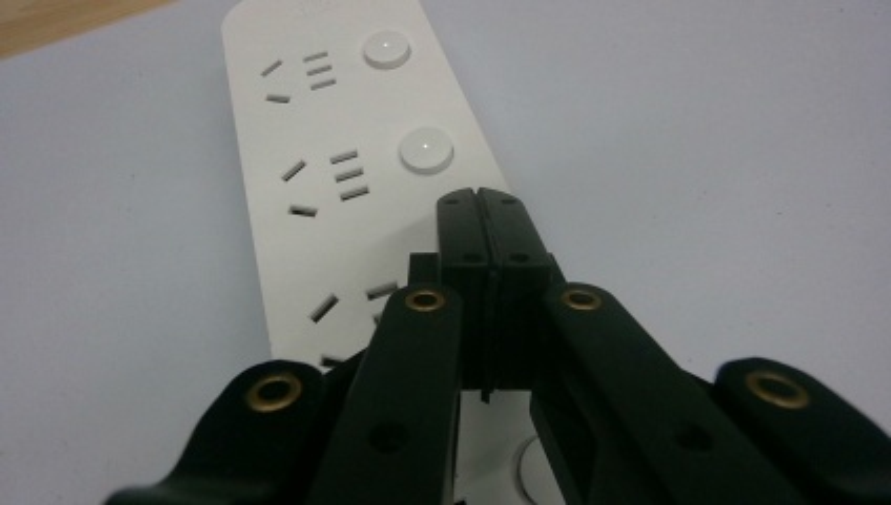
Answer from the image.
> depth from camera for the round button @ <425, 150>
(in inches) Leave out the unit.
4.9
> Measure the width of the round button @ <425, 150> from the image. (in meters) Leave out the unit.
0.014
